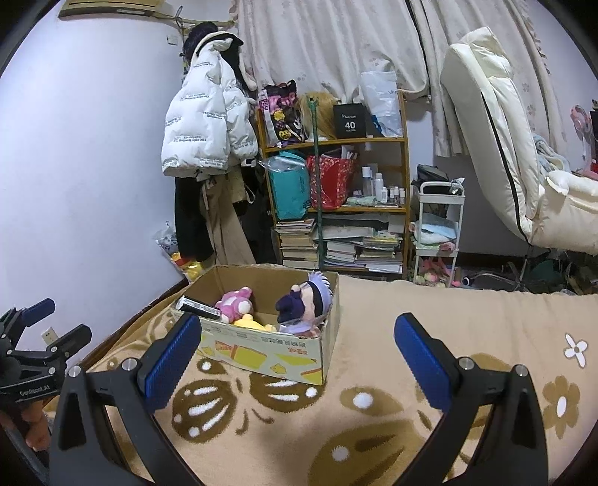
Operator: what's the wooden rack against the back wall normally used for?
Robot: storing and organizing things
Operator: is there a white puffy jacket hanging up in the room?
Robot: yes, a white puffy jacket is hanging by the wall on the left.
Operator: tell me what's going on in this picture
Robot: it's a bedroom seen from behind a pair of black gripper jaws with blue pads. an open box of toys sits on a tan bedspread with a brown and white pattern. behind it there's a cluttered wooden shelf, some hanging clothes, pale curtains and a small white cart.
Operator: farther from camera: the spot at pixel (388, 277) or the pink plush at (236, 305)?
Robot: The spot at pixel (388, 277)
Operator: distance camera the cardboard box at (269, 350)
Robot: 11.0 inches
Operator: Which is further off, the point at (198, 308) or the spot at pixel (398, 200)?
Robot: The spot at pixel (398, 200)
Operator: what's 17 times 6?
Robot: 102
